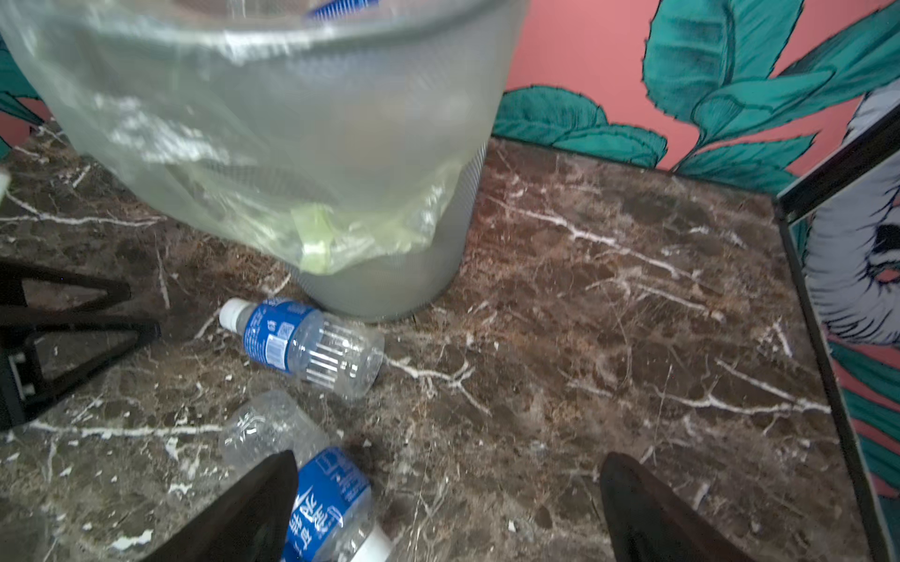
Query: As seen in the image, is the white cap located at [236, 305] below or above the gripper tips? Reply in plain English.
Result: In the image, the white cap located at [236, 305] is above the gripper tips.
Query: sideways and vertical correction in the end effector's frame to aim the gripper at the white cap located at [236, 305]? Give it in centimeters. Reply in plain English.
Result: To line the gripper up with the white cap located at [236, 305] in its own frame, it should move 20.7 cm left and 6.7 cm down.
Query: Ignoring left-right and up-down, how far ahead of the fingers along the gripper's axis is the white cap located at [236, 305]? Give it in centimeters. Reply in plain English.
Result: The approach depth from the fingertips to the white cap located at [236, 305] is about 21.5 cm.
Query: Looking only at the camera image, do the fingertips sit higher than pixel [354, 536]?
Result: Yes.
